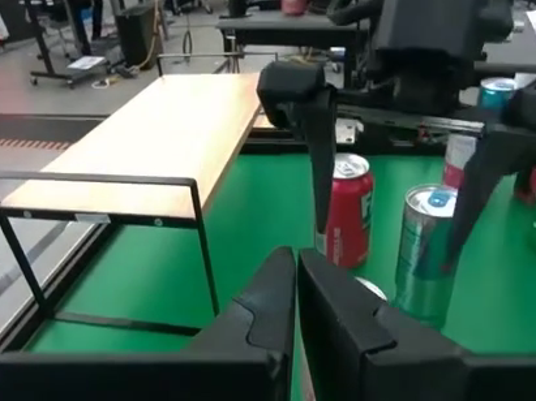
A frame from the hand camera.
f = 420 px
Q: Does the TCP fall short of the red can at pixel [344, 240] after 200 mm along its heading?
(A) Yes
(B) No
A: (A)
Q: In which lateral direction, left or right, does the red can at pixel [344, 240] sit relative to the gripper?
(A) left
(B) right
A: (B)
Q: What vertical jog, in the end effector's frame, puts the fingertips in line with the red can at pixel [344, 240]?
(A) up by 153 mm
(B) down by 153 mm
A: (B)
